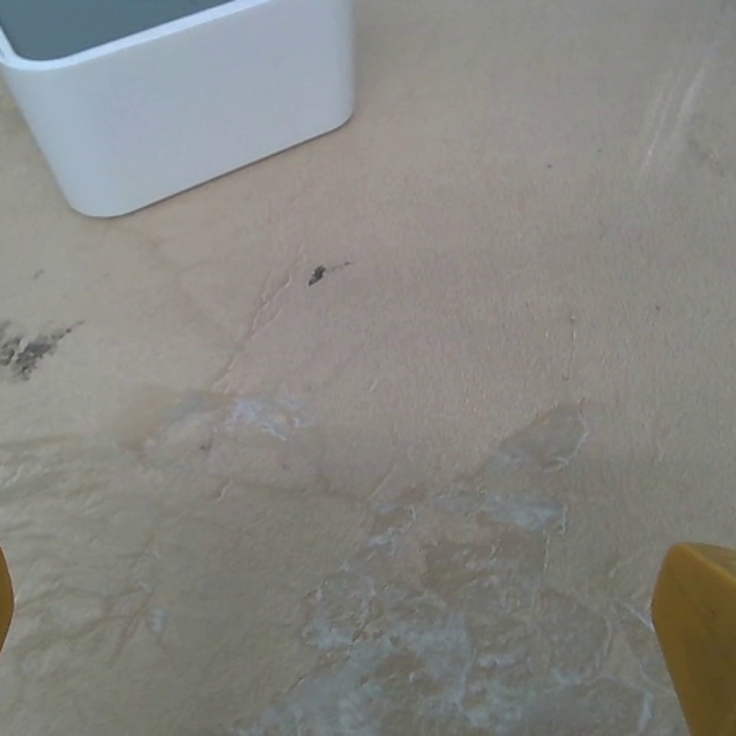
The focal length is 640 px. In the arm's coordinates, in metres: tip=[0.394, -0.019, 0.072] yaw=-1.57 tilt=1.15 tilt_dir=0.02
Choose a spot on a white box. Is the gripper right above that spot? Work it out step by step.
White box: at (140, 117)
Spot straight below the gripper: (342, 668)
Error right in the picture ≈ -0.063 m
Error up in the picture ≈ 0.154 m
Picture right, in the arm's axes = (cos(yaw), sin(yaw)) = (cos(-1.57), sin(-1.57)) = (0.001, -1.000)
Picture up, in the arm's axes = (-sin(yaw), cos(yaw)) = (1.000, 0.001)
Move = error right * picture right + error up * picture up = -0.063 * (0.001, -1.000) + 0.154 * (1.000, 0.001) = (0.154, 0.063) m
Goal = tip + move = (0.394, -0.019) + (0.154, 0.063) = (0.548, 0.044) m
Length of the move = sqrt(0.154^2 + 0.063^2) = 0.166 m
Lined up (within 0.02 m)? 0.166 >= 0.02, so no
